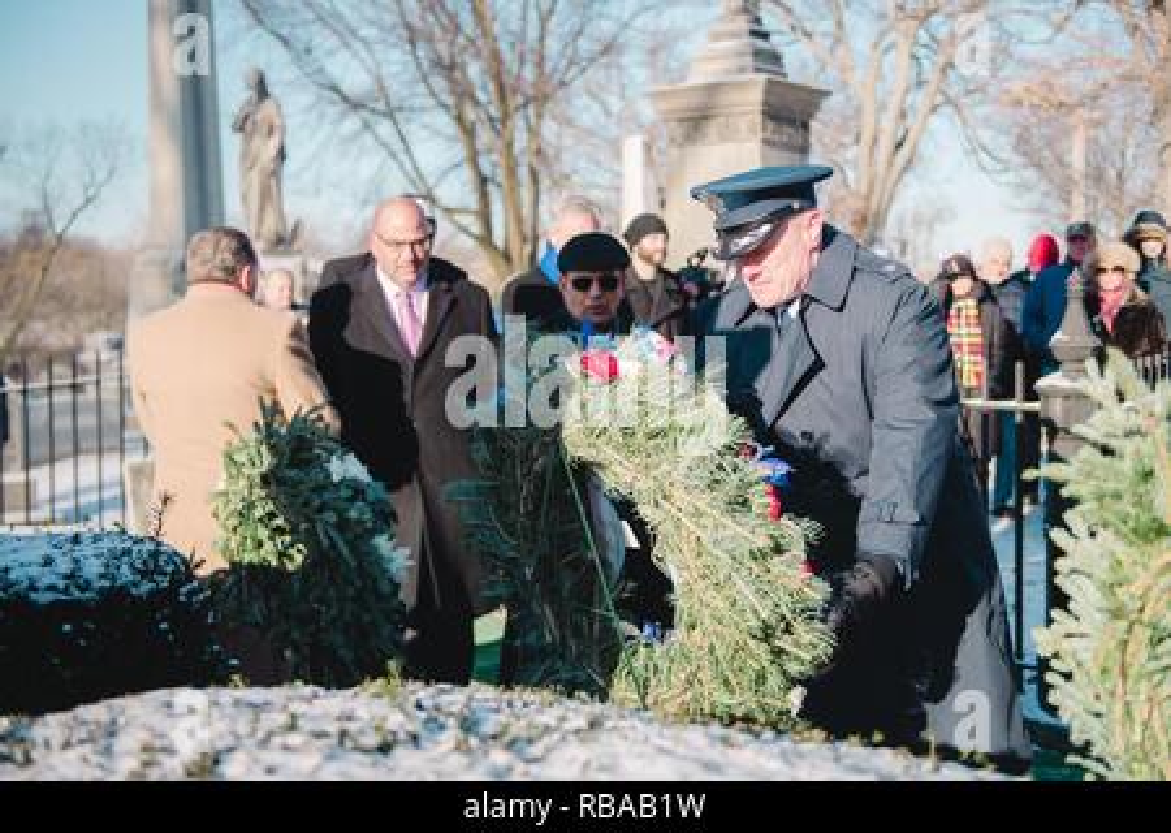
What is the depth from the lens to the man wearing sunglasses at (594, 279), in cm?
495.7
